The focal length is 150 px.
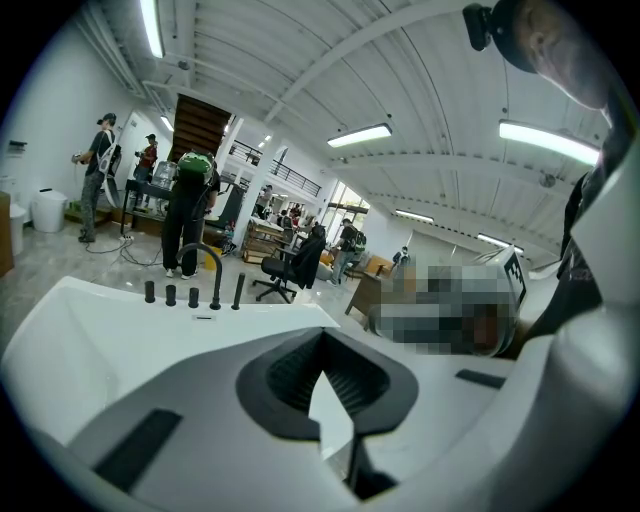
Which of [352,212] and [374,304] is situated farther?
[352,212]

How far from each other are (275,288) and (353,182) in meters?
3.514

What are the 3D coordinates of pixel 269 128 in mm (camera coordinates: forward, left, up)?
(2312, 989, 2420)

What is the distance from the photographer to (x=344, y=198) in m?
4.681

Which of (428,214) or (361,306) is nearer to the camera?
(361,306)

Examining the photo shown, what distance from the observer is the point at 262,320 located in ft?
2.281

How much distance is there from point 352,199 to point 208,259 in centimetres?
427.3

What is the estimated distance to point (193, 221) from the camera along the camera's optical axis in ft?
4.136

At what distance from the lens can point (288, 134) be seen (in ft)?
8.181

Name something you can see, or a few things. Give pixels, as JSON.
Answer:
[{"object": "tub", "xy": [90, 345]}]

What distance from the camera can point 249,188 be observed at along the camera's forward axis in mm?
2641

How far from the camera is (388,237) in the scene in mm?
4909

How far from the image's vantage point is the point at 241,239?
283.2 centimetres

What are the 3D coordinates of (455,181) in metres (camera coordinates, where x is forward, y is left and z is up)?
(1.920, -2.278, 1.250)

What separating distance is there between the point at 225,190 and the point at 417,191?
13.867 feet

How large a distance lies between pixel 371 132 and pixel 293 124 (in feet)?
5.407

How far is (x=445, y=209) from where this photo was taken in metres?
2.947

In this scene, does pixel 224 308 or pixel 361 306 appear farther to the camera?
pixel 361 306
